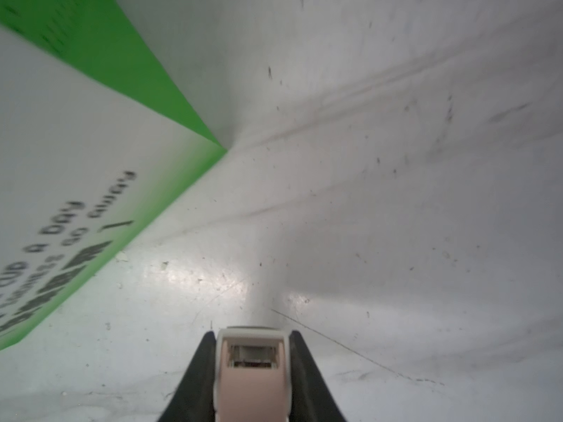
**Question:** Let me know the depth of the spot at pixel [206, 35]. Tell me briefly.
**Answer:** Approximately 11.5 centimeters.

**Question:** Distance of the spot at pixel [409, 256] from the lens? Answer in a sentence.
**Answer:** That's 13.1 centimeters.

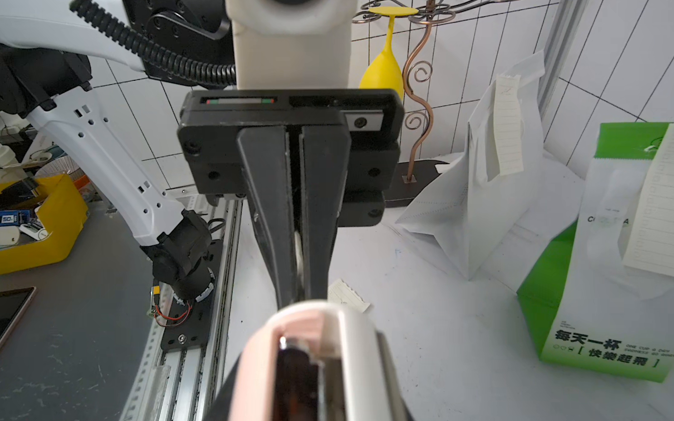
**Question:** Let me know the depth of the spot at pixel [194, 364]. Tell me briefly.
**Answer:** Approximately 42.7 centimeters.

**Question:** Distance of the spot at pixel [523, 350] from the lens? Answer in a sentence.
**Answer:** That's 43.2 centimeters.

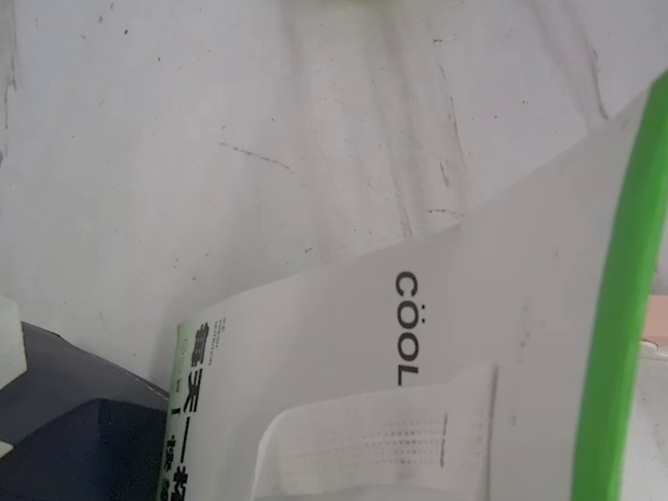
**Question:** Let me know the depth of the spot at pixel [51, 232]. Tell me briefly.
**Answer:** Approximately 40.5 centimeters.

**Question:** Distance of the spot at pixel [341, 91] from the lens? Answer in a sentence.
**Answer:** That's 39.3 centimeters.

